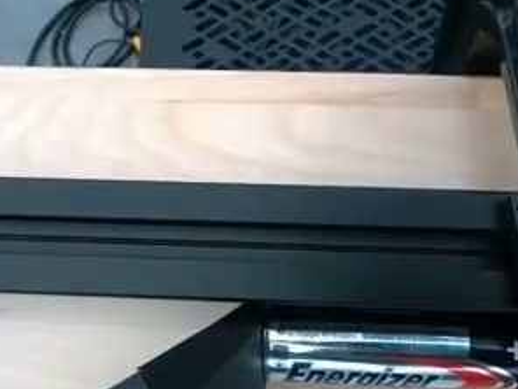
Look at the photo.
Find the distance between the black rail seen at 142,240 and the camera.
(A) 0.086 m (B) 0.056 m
A
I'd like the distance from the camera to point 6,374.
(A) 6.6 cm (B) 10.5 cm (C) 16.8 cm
B
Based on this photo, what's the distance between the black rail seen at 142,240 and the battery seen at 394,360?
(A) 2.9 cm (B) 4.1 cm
B
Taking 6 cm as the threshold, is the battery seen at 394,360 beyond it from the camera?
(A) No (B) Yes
B
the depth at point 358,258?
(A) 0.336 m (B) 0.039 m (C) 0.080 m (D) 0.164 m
C
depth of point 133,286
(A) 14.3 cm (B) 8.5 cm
B
